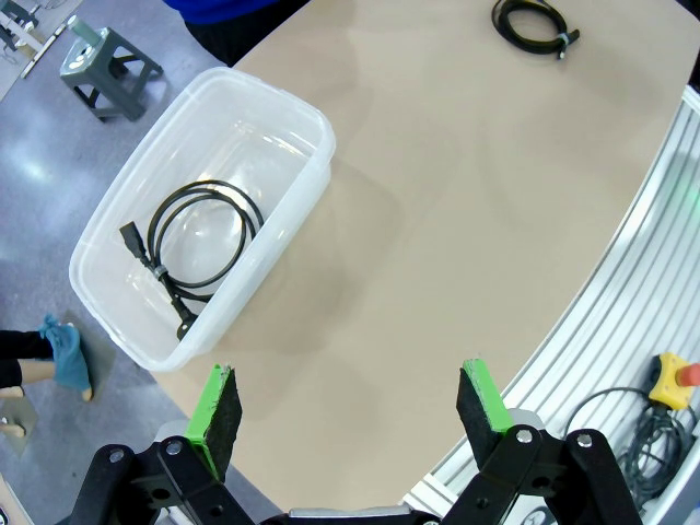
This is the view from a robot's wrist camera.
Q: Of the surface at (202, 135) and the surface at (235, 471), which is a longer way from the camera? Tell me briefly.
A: The farther one is the surface at (235, 471).
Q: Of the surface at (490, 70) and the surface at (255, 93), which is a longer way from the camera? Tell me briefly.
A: The farther one is the surface at (490, 70).
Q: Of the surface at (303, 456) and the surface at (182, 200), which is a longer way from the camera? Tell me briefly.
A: The farther one is the surface at (182, 200).
